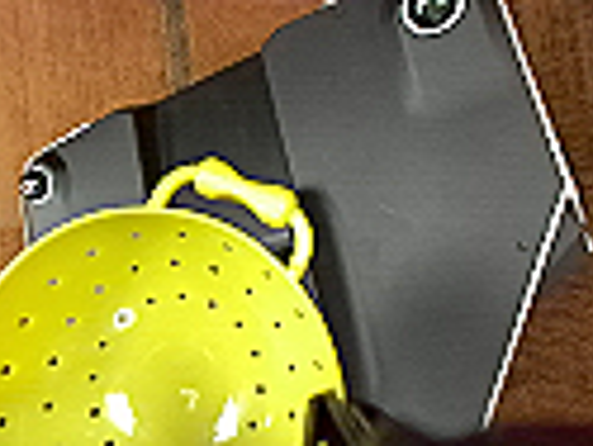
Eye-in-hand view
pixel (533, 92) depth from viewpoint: 38.2 cm
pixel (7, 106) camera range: 99.0 cm
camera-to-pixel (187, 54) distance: 81.8 cm
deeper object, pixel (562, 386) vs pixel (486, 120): pixel (562, 386)
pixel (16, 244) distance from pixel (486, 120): 105.5 cm
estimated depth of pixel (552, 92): 62.3 cm
